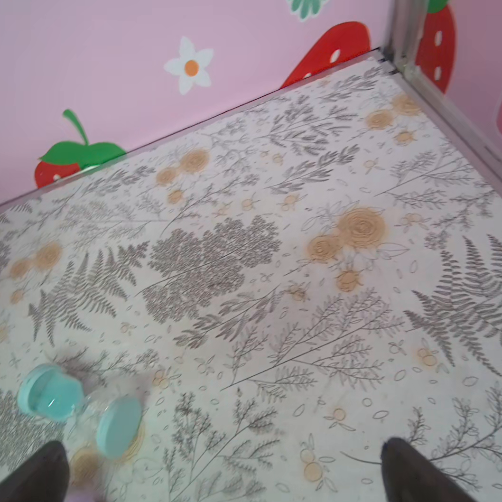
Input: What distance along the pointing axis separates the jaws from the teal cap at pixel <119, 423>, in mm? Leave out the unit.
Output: 115
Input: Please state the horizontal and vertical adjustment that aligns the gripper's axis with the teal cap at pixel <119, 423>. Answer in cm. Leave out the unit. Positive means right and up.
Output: [-8.3, -12.1]
